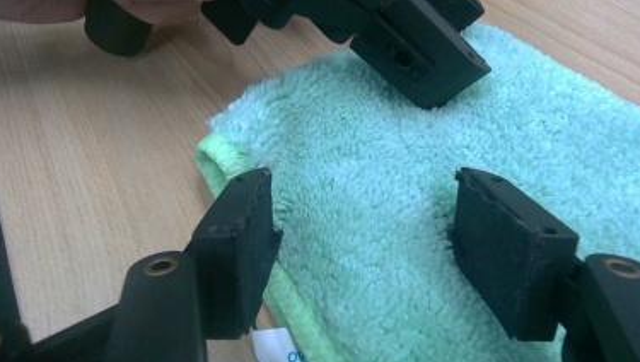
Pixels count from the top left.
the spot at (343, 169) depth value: 10.0 cm.
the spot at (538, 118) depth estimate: 12.0 cm.
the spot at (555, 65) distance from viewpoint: 13.0 cm.
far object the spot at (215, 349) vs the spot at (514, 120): The spot at (514, 120).
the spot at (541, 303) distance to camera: 6.6 cm.
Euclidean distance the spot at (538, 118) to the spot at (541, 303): 7.6 cm.
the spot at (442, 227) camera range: 9.1 cm.
